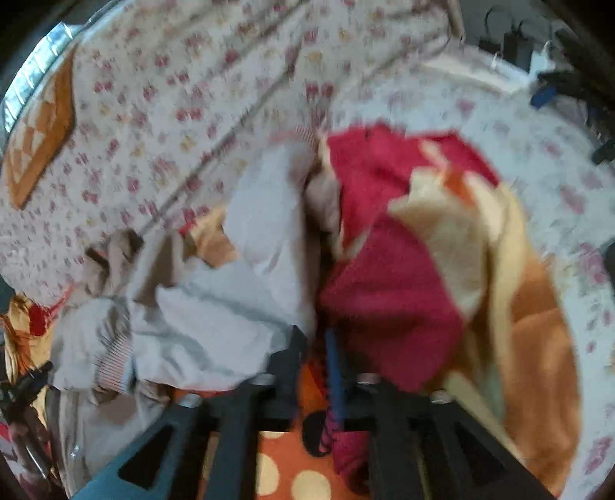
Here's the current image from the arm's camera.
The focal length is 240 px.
distance between the point at column 164, row 280 and the point at column 335, row 384 (m):
0.245
Euclidean the point at column 489, row 164–the point at column 211, row 82 (m):
0.379
deeper object, the point at column 164, row 280 vs the point at column 319, row 475:
point at column 164, row 280
the point at column 211, row 82 z-depth (m):
0.256
dist the point at column 319, row 475 to the point at column 282, row 415 (m):
0.110
the point at column 307, row 127 distance to camera (m):
0.288
distance camera to the point at column 282, row 415 (m):
0.064
